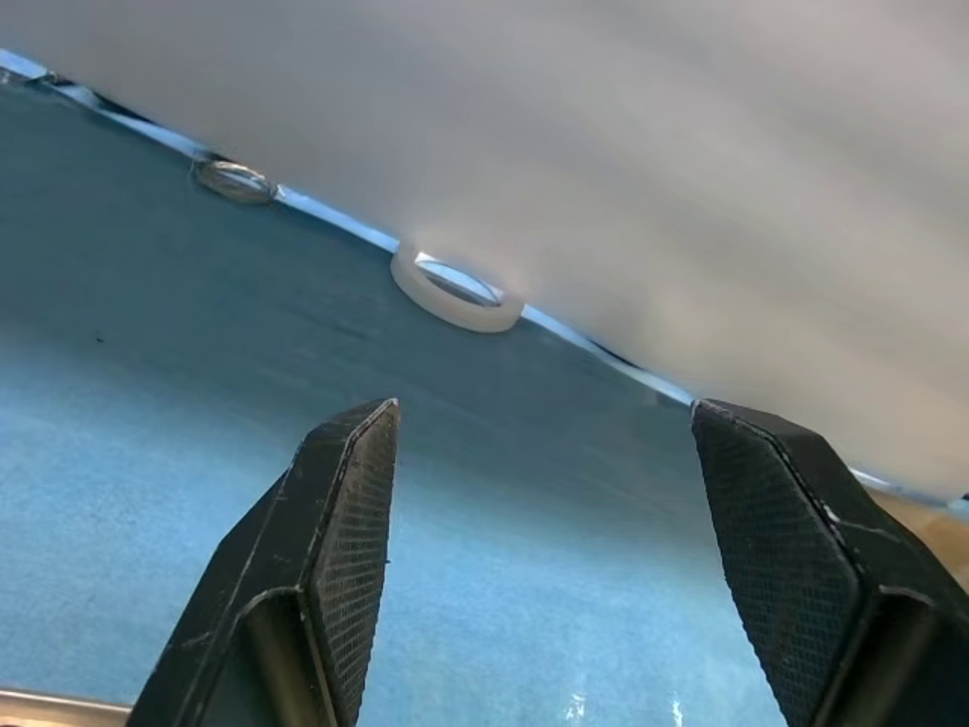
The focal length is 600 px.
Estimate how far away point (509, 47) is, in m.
0.350
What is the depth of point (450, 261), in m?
0.430
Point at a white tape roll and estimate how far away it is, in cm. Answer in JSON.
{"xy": [482, 318], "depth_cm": 40.0}
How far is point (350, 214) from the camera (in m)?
0.420
